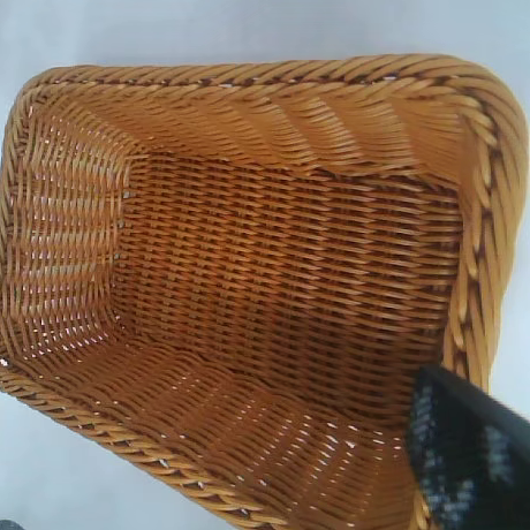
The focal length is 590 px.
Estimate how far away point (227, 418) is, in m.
0.301
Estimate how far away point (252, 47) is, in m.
0.349
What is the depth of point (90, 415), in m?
0.303
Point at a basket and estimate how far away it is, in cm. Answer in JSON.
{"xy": [237, 250], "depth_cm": 34.2}
